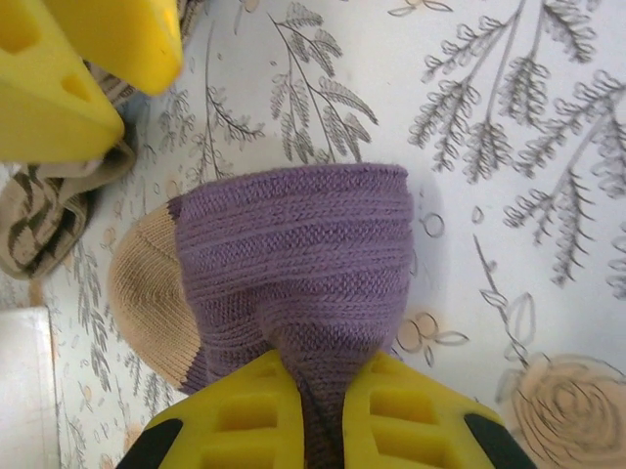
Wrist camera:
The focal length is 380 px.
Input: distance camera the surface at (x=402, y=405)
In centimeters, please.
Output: 7.2
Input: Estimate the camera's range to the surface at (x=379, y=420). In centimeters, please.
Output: 6.2
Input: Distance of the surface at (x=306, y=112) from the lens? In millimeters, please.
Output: 133
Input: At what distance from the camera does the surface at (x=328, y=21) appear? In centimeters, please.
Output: 12.9
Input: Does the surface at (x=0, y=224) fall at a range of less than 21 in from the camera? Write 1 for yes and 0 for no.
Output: 1
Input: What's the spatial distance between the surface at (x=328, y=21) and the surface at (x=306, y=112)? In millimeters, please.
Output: 31
